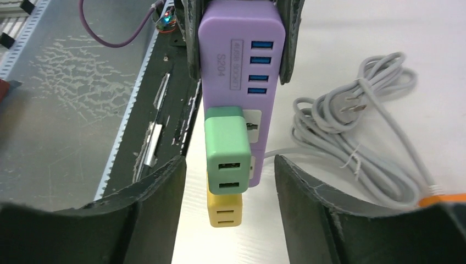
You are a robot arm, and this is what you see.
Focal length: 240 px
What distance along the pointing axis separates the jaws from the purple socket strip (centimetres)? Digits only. 4.3
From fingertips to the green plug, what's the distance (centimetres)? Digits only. 1.4
